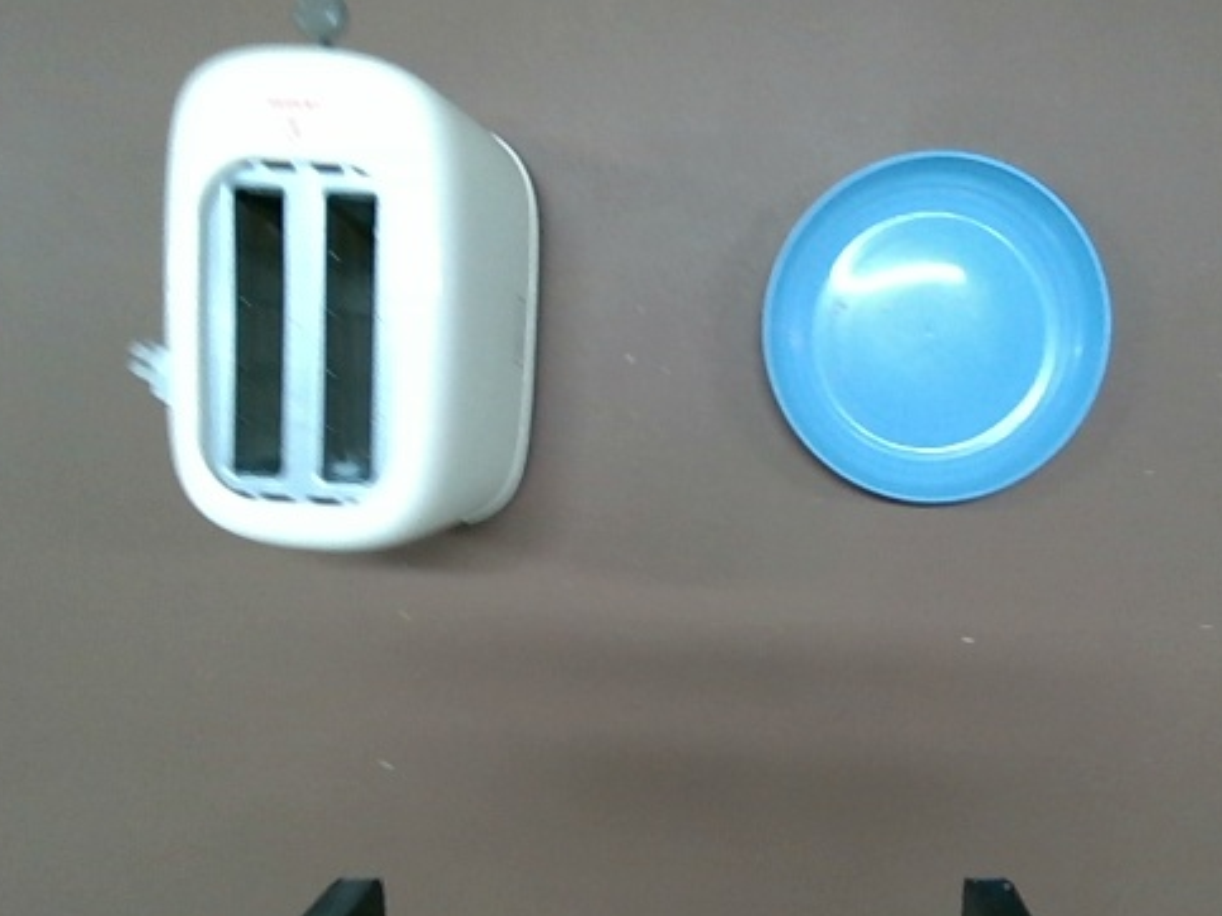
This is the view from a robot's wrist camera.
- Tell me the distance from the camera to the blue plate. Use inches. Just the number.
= 22.5
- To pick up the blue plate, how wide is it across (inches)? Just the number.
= 7.8
